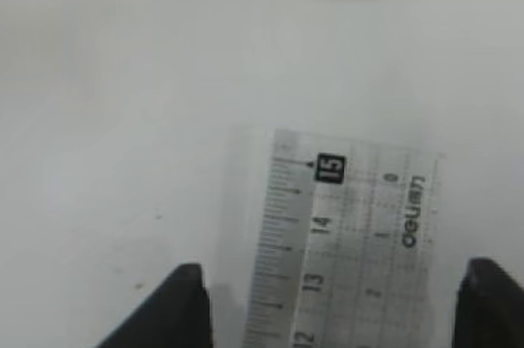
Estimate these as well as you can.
In the gripper frame, the vertical correction needed to align with the ruler @ 340,306 is 0.01 m down.
Seen from the camera, the ruler @ 340,306 lies at a depth of 0.13 m.
